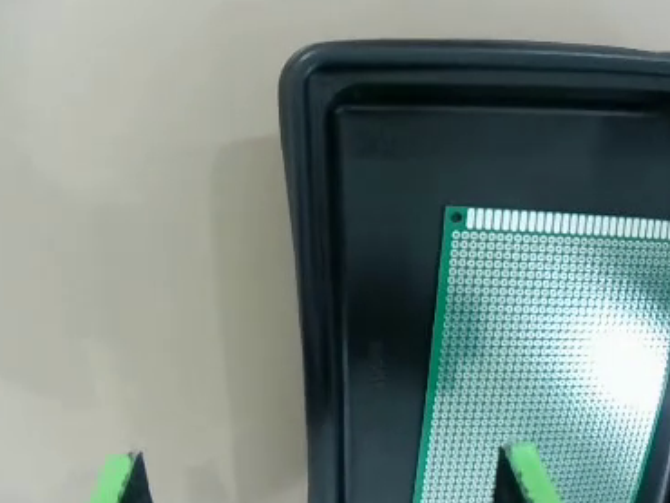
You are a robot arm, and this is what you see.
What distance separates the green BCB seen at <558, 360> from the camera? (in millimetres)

185 mm

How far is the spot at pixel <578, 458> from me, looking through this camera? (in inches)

7.7 in

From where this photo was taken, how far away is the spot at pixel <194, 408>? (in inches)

7.1 in

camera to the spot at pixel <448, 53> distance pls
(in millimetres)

132 mm

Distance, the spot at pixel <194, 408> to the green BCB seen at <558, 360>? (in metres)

0.107 m

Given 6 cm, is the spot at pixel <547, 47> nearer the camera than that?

no

